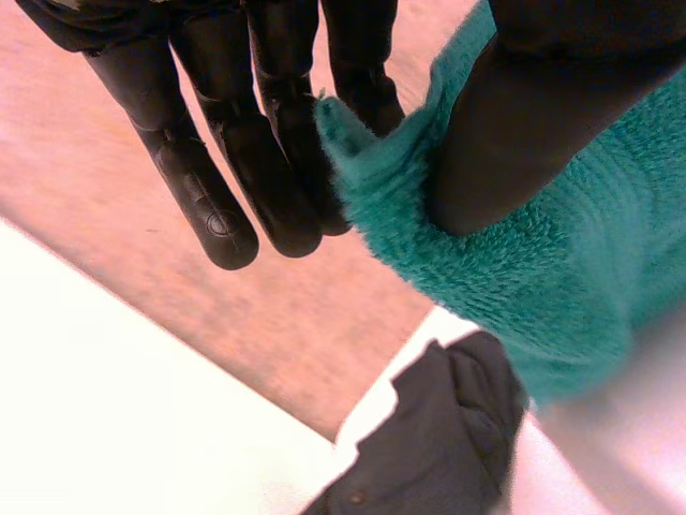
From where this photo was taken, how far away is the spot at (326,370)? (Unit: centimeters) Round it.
I'd estimate 76 cm.

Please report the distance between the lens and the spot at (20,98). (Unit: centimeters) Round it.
Around 64 cm.

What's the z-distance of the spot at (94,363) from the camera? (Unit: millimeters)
595 mm.

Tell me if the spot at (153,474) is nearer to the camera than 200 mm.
no

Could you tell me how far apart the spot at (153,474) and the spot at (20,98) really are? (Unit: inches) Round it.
Looks like 23 in.

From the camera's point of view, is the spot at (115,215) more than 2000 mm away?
no

